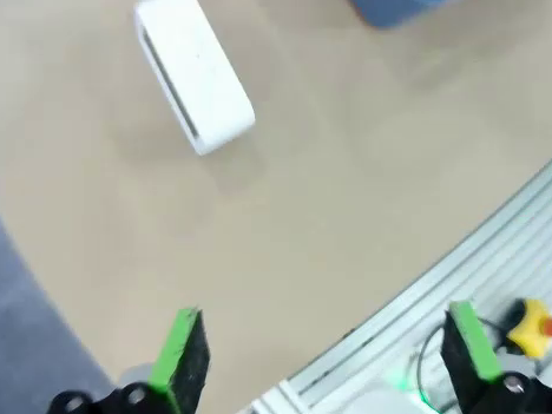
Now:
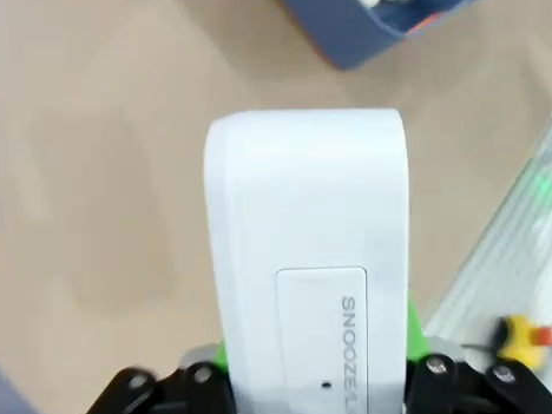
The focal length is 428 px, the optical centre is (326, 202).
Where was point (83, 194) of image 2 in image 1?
[113, 118]
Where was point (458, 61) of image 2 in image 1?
[508, 33]
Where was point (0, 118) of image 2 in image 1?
[50, 48]
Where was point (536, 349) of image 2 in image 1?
[545, 339]
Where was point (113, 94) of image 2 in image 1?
hidden
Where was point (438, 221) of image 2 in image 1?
[453, 188]
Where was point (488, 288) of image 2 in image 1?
[512, 267]
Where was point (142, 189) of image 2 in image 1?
[165, 119]
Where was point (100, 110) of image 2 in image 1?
[138, 46]
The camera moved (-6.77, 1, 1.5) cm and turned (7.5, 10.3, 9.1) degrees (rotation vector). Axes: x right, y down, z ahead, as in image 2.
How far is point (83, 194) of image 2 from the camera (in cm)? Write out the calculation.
Same point in image 1: (113, 118)
Lens distortion: too large to triangulate
Depth by eye ≈ 30.1 cm
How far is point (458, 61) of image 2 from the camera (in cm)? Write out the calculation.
Same point in image 1: (508, 33)
Lens distortion: too large to triangulate
Depth by eye ≈ 55.3 cm
